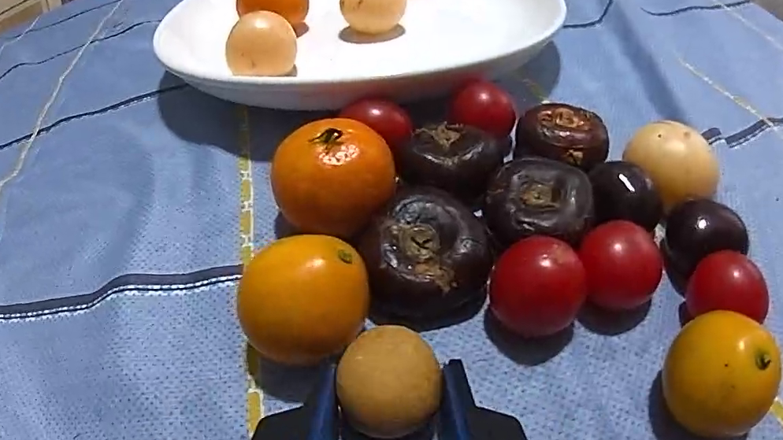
What is wider in real life, the orange at pixel (330, 169) or the round brown fruit at pixel (387, 371)?
orange
Relative to the photo, should the orange at pixel (330, 169) be pushed down or up so it arrives at the white plate at pixel (487, 16)?
up
Using the orange at pixel (330, 169) as the anchor, say whether the white plate at pixel (487, 16) is right or left of it in the image.
right
With respect to the white plate at pixel (487, 16), where is the orange at pixel (330, 169) in depth from the camera: closer or farther?
closer
The round brown fruit at pixel (387, 371) is the target. Does the white plate at pixel (487, 16) need to go farther from the camera or closer to it to reach it? Answer with one word.
closer
Which way does the orange at pixel (330, 169) have to go in the picture to reach the round brown fruit at pixel (387, 371)? Up or down?
down
